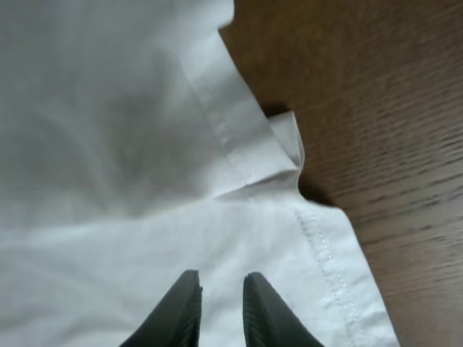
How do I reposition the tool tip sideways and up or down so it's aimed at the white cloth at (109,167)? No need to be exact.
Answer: 6 cm to the left and 1 cm up, then it's aligned.
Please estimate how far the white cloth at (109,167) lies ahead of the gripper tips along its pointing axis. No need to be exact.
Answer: Roughly 7 cm.
